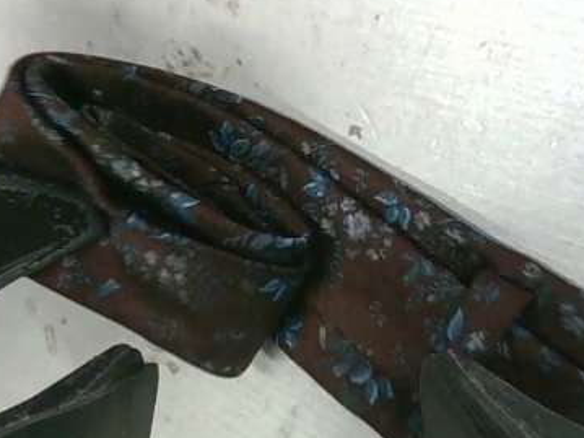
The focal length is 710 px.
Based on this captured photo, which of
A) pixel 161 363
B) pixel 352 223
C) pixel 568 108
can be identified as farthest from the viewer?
pixel 161 363

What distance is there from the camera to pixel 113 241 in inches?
7.37

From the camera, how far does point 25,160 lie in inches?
6.94

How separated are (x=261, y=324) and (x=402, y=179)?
0.055m

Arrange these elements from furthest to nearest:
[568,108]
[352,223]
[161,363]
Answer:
[161,363]
[352,223]
[568,108]

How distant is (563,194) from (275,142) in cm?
7.8

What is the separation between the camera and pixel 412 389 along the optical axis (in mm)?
183

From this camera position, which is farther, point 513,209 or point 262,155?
point 262,155

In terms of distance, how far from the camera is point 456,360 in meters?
0.129

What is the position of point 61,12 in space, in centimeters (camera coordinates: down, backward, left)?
(-7.4, -26.1, 8.3)

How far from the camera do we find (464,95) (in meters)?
0.180

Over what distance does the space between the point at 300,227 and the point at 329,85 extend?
0.041 metres

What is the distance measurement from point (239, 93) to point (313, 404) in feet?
0.316

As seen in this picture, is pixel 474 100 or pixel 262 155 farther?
pixel 262 155

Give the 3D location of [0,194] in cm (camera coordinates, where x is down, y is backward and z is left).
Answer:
(-0.6, -17.5, 7.2)

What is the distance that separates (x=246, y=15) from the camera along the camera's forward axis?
8.46 inches

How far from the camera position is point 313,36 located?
0.666ft

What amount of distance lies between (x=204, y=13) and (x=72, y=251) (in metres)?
0.086

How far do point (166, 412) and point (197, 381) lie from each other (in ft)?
0.065

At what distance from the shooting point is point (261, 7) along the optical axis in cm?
21.2

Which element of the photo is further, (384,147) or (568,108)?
(384,147)

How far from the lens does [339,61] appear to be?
0.199 metres

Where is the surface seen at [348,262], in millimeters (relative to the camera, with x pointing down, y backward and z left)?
(12, -189, -15)
